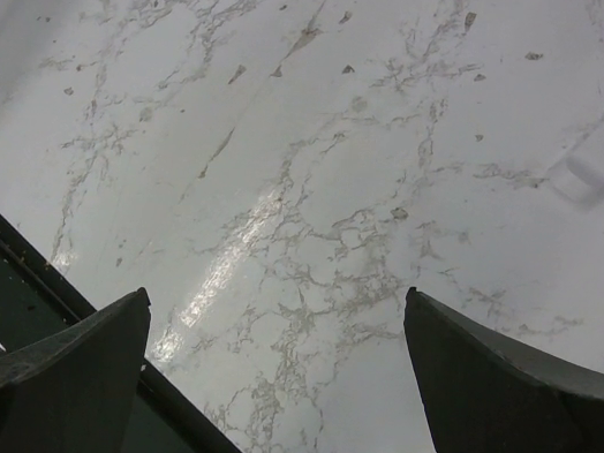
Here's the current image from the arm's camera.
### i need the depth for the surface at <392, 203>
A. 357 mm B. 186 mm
A. 357 mm

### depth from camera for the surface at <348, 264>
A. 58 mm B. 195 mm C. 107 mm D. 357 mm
D. 357 mm

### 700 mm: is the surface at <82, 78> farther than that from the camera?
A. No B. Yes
A. No

